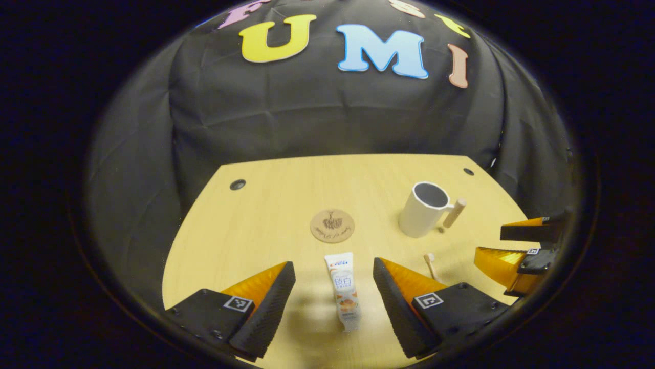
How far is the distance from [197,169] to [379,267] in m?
1.058

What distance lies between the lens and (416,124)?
2.282 ft

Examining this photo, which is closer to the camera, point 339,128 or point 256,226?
point 256,226

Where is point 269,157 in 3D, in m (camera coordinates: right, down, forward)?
(-0.302, -0.174, 0.776)

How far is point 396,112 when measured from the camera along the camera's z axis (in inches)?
25.92

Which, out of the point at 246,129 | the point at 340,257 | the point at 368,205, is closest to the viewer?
the point at 340,257

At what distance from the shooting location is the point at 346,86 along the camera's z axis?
577 mm

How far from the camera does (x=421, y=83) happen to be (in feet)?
1.731

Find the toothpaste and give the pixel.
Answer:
(344,290)

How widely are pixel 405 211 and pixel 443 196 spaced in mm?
94

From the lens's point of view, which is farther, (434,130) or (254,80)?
(434,130)

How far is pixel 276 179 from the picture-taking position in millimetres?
508

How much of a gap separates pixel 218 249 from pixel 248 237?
0.296 ft

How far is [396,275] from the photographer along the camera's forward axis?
0.337 feet

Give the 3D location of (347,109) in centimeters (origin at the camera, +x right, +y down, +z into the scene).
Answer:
(8.0, -39.6, 65.0)

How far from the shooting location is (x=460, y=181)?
1.587 ft

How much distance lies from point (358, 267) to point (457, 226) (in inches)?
11.63

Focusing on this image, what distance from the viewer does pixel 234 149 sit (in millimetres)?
716
